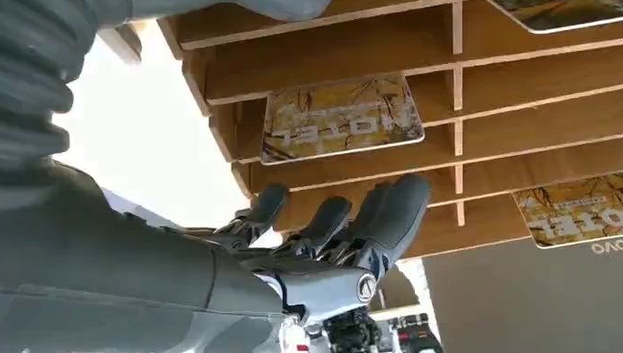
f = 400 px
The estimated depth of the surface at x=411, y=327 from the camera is 4175 mm.
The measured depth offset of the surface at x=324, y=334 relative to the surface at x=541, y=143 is 1752 mm.
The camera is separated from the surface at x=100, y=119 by 301 mm.
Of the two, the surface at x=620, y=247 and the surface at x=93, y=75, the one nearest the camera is the surface at x=93, y=75.
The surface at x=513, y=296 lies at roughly 326 mm from the camera.
